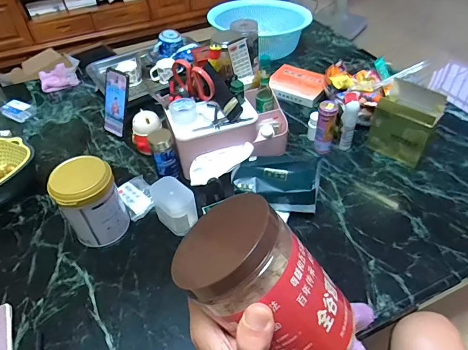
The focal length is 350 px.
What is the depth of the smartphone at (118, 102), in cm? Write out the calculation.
Opposite edges: (117, 70), (114, 135)
Physical size across the line of sight ≈ 15.6 cm
Size in pixels = √((117 − 114)² + (135 − 70)²) = 65 px
Distance from the camera = focal length × physical size / size in pixels = 350 × 15.6 / 65 = 84.0 cm
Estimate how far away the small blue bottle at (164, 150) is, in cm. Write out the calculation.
Opposite edges: (163, 127), (178, 179)
Physical size across the line of sight ≈ 11.1 cm
Size in pixels = √((178 − 163)² + (179 − 127)²) = 54 px
Distance from the camera = focal length × physical size / size in pixels = 350 × 11.1 / 54 = 71.9 cm
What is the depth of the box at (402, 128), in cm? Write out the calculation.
Opposite edges: (421, 86), (388, 157)
Physical size across the line of sight ≈ 16.6 cm
Size in pixels = √((421 − 388)² + (157 − 86)²) = 78 px
Distance from the camera = focal length × physical size / size in pixels = 350 × 16.6 / 78 = 74.5 cm
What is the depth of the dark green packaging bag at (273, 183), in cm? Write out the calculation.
Opposite edges: (231, 180), (319, 185)
Physical size across the line of sight ≈ 17.1 cm
Size in pixels = √((319 − 231)² + (185 − 180)²) = 88 px
Distance from the camera = focal length × physical size / size in pixels = 350 × 17.1 / 88 = 68.0 cm
